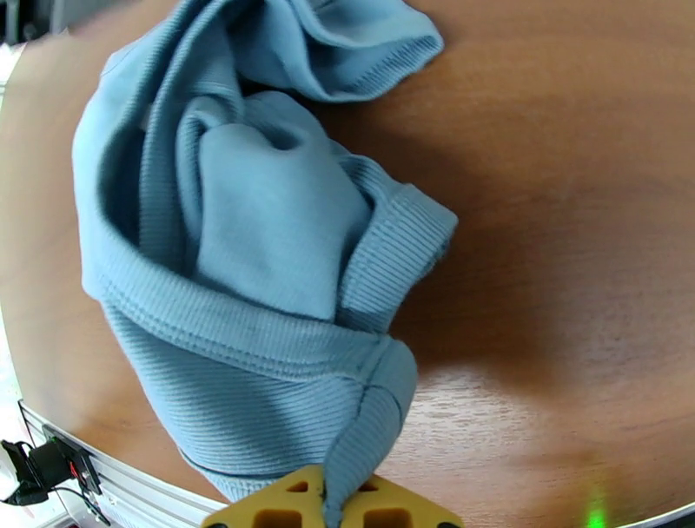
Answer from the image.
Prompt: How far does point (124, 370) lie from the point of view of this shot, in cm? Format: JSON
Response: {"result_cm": 23.4}

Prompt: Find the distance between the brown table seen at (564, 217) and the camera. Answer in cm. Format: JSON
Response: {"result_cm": 11.2}

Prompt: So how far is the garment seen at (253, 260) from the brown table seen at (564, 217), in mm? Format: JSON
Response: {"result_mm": 107}

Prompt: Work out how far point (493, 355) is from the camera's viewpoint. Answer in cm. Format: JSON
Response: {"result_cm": 13.1}

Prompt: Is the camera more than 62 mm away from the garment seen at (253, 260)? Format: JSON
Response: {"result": true}

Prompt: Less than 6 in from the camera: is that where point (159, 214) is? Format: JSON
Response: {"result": true}

